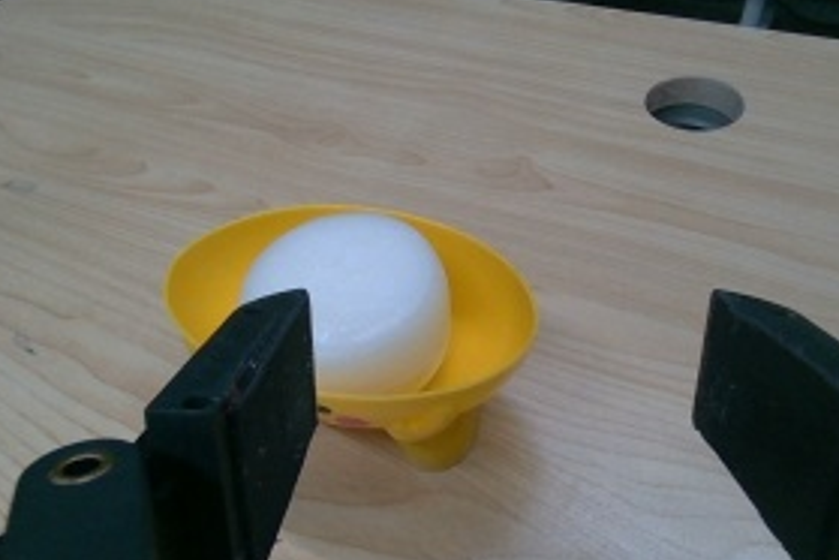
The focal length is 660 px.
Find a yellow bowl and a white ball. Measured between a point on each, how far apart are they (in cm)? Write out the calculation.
Yellow bowl: pixel (428, 416), depth: about 18.9 cm
White ball: pixel (359, 260), depth: about 20.2 cm
Gap across the image: about 5.1 cm
Depth gap = 20.2 - 18.9 = 1.3 cm
Distance = sqrt(gap across the image^2 + depth gap^2) = sqrt(5.1^2 + 1.3^2) = 5.3 cm
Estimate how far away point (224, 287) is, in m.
0.23
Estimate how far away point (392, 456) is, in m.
0.23
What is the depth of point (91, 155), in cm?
37.3
